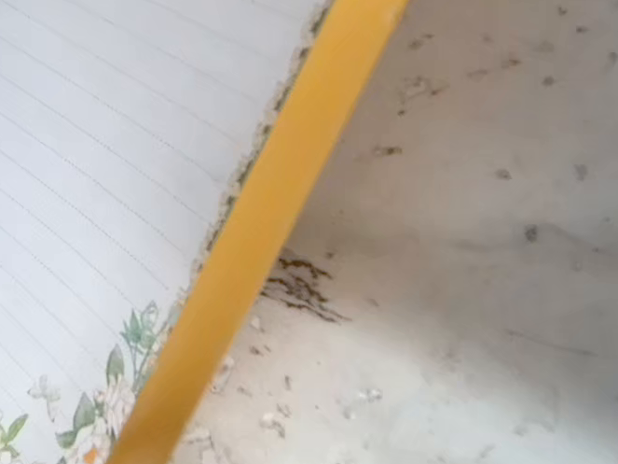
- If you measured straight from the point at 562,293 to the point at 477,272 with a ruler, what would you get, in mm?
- 15 millimeters
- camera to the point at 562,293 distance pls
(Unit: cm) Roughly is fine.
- 15 centimeters
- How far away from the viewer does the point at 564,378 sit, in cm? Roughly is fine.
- 15 centimeters
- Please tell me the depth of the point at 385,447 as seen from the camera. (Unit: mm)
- 157 millimeters
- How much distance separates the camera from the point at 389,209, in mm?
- 156 millimeters
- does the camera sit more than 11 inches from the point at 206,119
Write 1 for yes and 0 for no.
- 0
